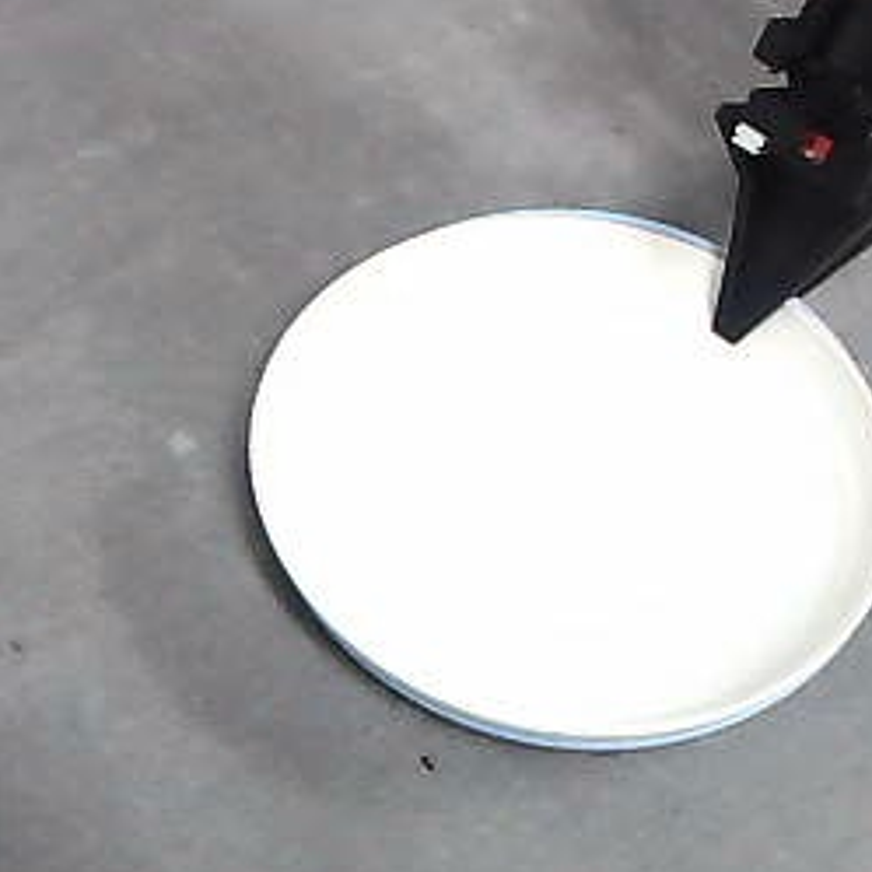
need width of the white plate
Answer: 0.203m.
